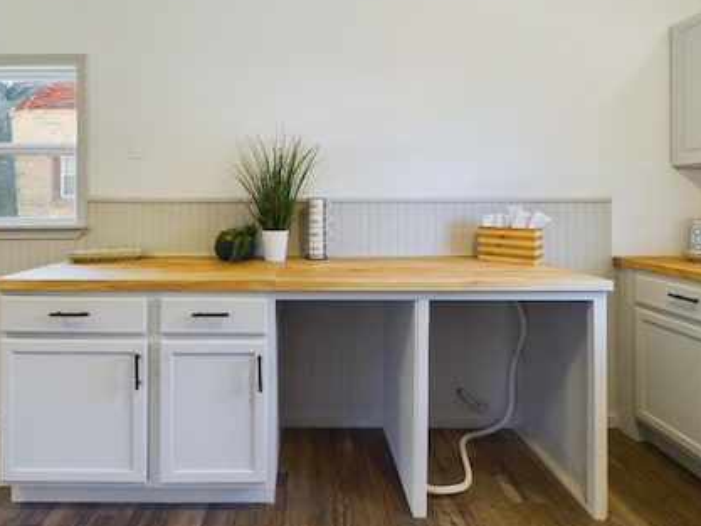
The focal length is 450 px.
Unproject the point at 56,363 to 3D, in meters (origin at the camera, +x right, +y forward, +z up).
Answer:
(-1.00, 1.45, -0.34)

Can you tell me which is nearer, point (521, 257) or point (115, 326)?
point (115, 326)

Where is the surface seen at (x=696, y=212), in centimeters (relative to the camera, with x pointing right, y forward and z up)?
(164, 236, 25)

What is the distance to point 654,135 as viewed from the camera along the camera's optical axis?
7.65 ft

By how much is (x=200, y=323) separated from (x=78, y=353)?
1.42ft

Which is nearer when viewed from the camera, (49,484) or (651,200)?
(49,484)

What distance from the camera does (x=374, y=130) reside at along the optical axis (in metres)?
2.19

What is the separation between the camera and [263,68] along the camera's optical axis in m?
2.13

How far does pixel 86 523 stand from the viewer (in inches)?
57.3

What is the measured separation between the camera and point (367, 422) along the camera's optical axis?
7.43 feet

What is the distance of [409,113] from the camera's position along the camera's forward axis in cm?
221

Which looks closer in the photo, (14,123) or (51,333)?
(51,333)

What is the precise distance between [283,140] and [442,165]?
78cm

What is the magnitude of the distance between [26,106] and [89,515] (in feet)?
6.27

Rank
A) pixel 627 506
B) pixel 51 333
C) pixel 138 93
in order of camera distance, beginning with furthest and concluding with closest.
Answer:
1. pixel 138 93
2. pixel 627 506
3. pixel 51 333

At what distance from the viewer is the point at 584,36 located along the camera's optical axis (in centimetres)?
228

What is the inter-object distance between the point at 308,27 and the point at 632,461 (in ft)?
7.91

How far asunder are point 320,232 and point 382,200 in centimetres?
37

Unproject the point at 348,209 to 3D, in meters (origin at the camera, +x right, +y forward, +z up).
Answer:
(-0.02, 2.19, 0.26)

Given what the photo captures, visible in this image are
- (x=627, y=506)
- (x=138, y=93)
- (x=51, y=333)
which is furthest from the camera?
(x=138, y=93)

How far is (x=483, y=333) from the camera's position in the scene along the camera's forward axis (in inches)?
90.7

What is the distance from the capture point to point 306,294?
4.98ft

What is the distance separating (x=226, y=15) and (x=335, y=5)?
20.9 inches
